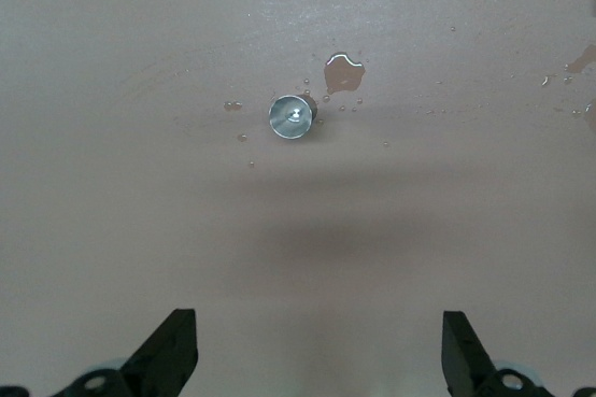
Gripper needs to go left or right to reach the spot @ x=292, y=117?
left
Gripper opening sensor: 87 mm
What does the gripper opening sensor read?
The gripper opening sensor reads 87 mm.
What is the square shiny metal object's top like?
It's round, not square.
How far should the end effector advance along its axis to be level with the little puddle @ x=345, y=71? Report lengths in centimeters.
41.7 centimetres
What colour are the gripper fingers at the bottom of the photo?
The gripper fingers are black.
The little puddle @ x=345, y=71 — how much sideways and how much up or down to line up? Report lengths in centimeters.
right by 0.7 centimetres / up by 14.6 centimetres
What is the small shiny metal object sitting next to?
A small puddle of liquid.
